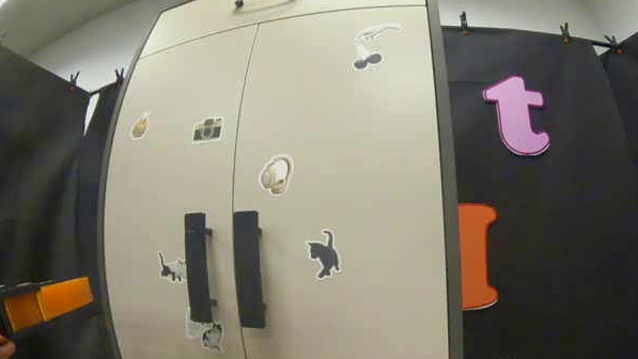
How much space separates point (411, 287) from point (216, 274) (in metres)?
0.250

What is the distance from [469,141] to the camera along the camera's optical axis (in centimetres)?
96.6

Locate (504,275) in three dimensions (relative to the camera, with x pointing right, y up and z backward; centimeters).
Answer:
(53.0, -30.6, -84.1)

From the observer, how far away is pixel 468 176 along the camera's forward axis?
0.945 meters

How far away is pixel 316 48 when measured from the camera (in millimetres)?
468

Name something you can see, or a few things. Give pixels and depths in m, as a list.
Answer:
- cabinet (342, 269): 0.383 m

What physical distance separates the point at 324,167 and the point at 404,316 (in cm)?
22.3

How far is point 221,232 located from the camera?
430 millimetres

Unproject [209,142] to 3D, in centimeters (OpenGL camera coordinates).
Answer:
(-15.6, 6.2, -46.9)

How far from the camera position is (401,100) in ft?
1.367

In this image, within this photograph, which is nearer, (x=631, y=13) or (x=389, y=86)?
(x=389, y=86)

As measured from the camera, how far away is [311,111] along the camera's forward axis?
0.440 metres

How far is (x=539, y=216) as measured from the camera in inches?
33.09

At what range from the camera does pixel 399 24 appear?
451 millimetres

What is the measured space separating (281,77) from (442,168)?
26.4 cm

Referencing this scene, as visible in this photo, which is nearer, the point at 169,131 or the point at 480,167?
the point at 169,131

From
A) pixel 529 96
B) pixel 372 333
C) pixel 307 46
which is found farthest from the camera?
pixel 529 96

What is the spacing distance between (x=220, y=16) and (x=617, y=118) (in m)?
1.154
